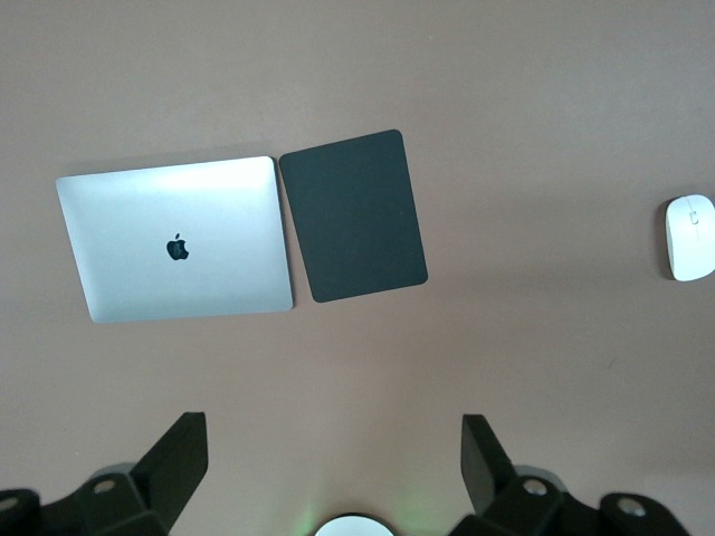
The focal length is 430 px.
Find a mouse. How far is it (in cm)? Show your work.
Position in the image: (689, 238)
Opposite edges: (689, 195), (689, 280)
Size in pixels = 280 - 195 = 85 px
Physical size ≈ 11.1 cm
Distance from the camera = focal length * physical size / size in pixels = 430 * 11.1 / 85 = 56.2 cm
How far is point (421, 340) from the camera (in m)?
0.62
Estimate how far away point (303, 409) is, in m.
0.66
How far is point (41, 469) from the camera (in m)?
0.71
